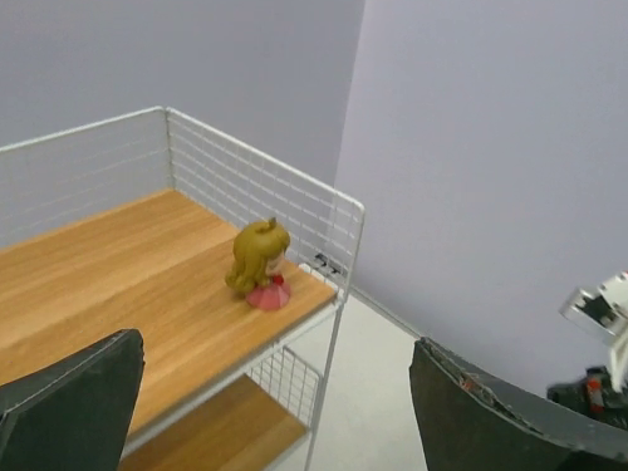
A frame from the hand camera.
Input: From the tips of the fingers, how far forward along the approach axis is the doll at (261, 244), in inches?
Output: Still 5 in.
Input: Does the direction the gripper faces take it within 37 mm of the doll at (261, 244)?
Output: no
